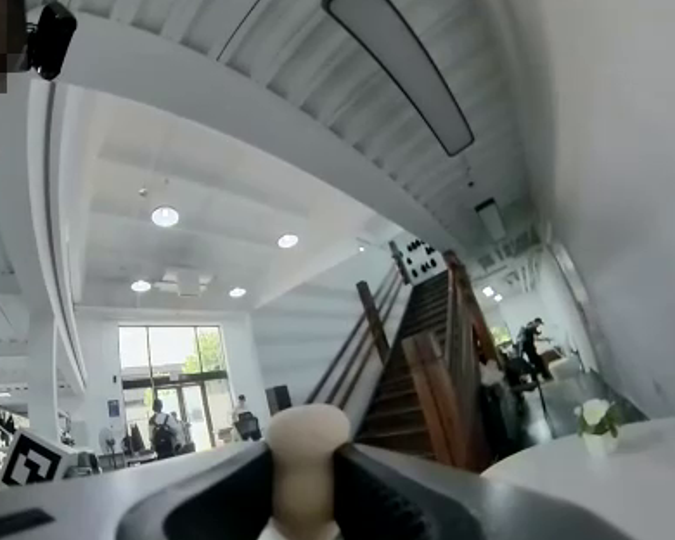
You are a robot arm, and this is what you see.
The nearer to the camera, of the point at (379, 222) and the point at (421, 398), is the point at (421, 398).
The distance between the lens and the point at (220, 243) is 6.20m.
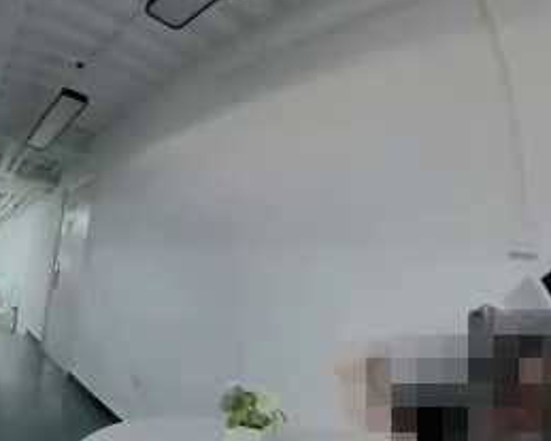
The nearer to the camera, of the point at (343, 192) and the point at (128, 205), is the point at (343, 192).
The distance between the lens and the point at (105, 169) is 2.80m.
